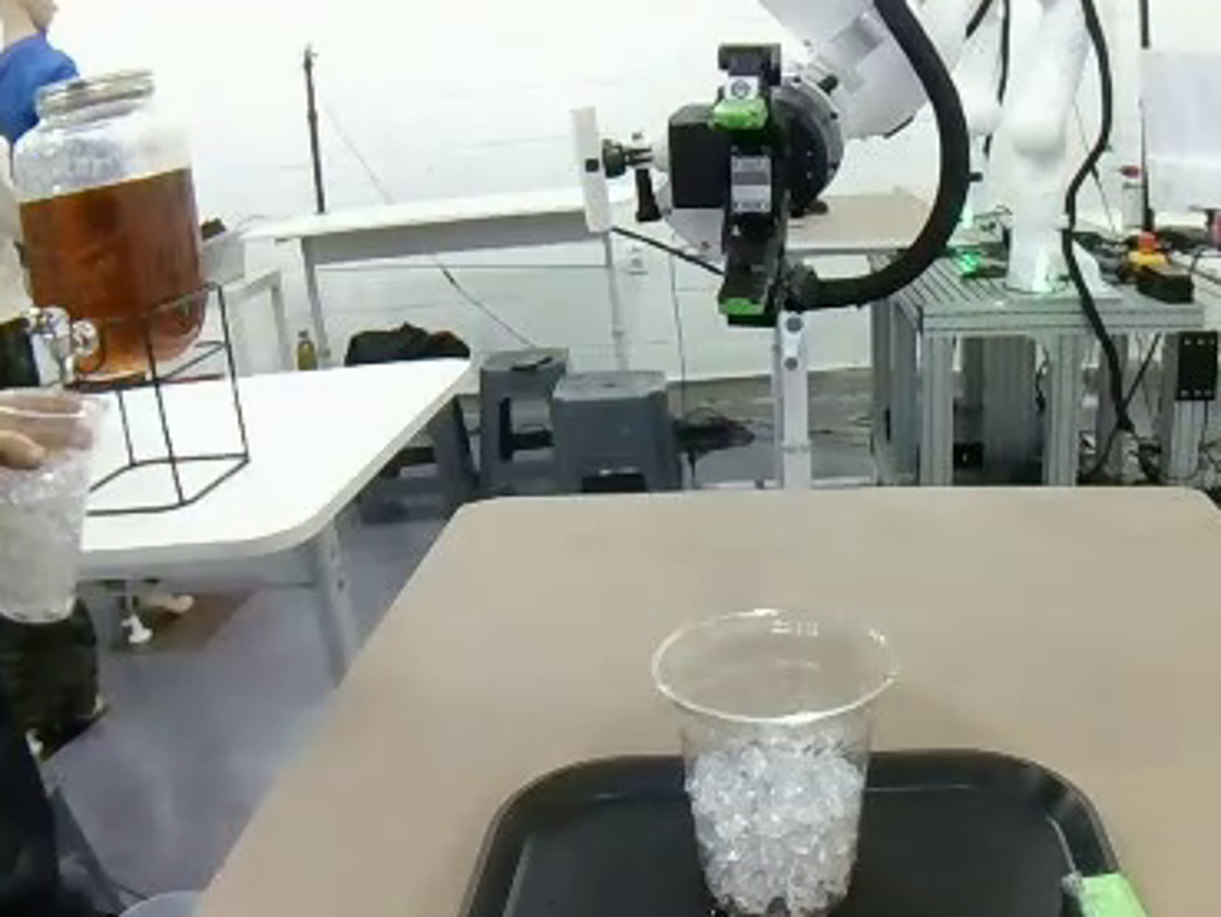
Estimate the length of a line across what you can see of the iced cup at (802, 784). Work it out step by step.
Real size ≈ 12.0 cm
Edges: (760, 614), (833, 907)
Size in the image = sqrt((833 - 760)^2 + (907 - 614)^2) = 302 px
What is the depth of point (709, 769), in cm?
43.1
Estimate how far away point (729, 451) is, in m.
3.641
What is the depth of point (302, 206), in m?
3.873
